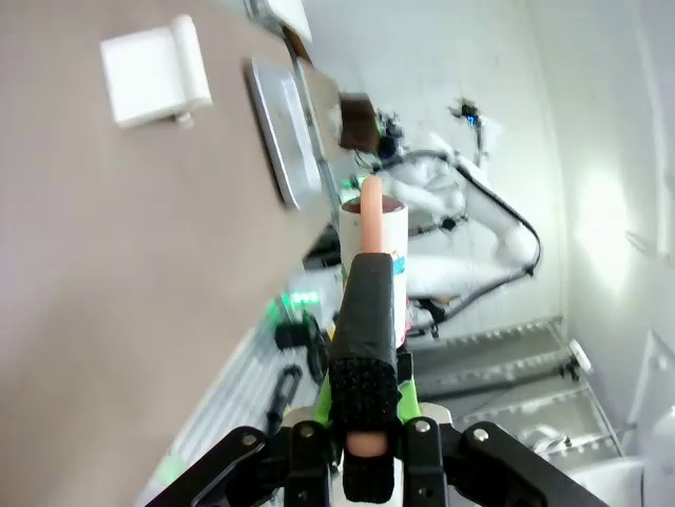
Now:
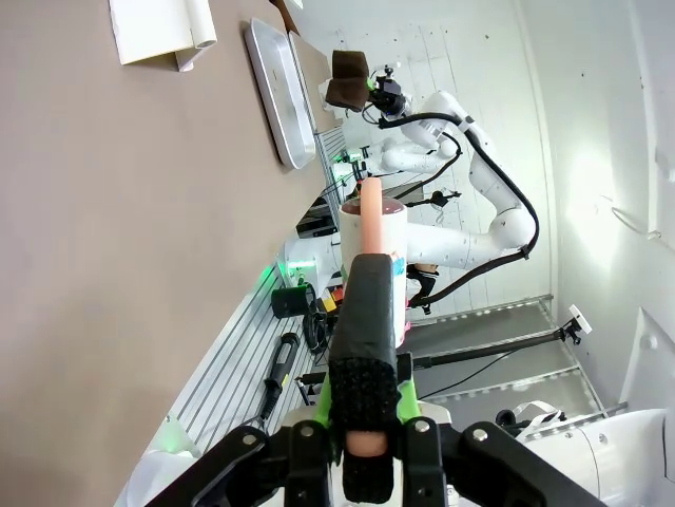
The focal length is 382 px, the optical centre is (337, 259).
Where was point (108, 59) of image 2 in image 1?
[105, 124]
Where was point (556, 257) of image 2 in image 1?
[566, 279]
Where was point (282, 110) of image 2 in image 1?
[285, 151]
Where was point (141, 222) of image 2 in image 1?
[141, 281]
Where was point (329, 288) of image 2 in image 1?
[333, 318]
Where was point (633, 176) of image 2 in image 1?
[642, 199]
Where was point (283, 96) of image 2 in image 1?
[287, 135]
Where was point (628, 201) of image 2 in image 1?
[638, 224]
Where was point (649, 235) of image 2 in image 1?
[658, 257]
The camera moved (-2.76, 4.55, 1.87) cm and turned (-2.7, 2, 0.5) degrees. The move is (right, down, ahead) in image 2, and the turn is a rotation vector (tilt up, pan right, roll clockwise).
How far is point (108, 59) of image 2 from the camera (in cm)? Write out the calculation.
Match in image 1: (105, 124)
Lens distortion: too large to triangulate
Depth by eye ≈ 30.5 cm
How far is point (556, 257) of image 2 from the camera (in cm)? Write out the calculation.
Match in image 1: (566, 279)
Lens distortion: too large to triangulate
Depth by eye ≈ 390.3 cm
